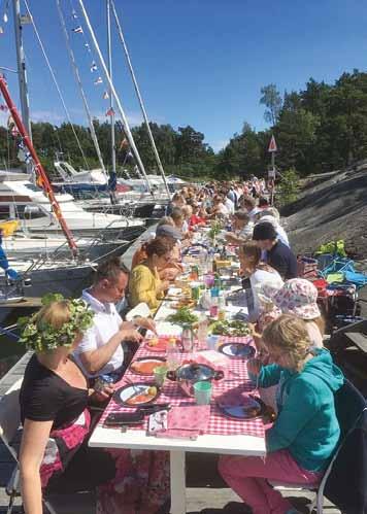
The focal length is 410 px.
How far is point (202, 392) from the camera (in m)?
2.28
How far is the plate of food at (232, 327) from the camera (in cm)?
344.1
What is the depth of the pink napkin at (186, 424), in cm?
211.1
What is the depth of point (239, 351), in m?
3.04
